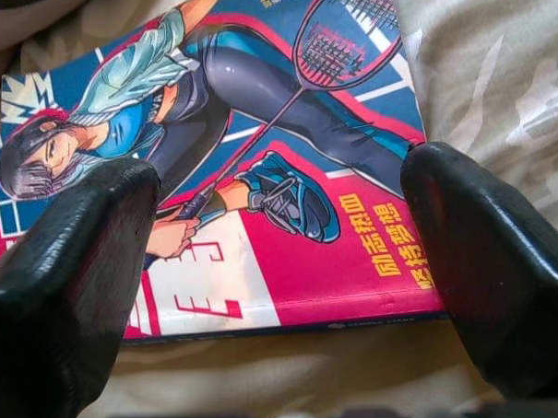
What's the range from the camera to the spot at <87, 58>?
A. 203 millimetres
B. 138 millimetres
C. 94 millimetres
A
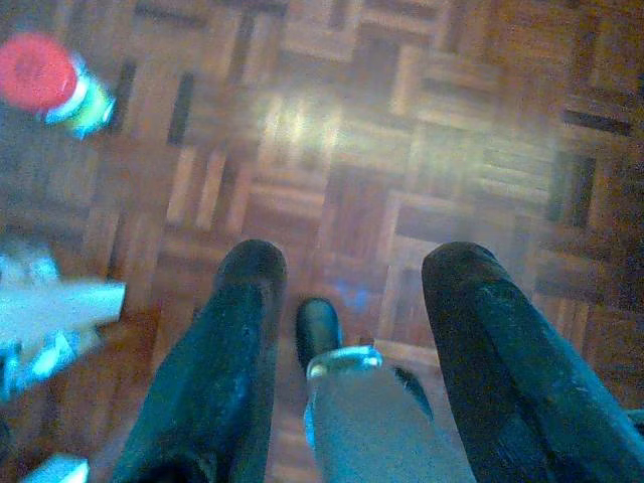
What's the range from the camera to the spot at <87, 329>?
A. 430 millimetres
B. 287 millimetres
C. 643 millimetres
C
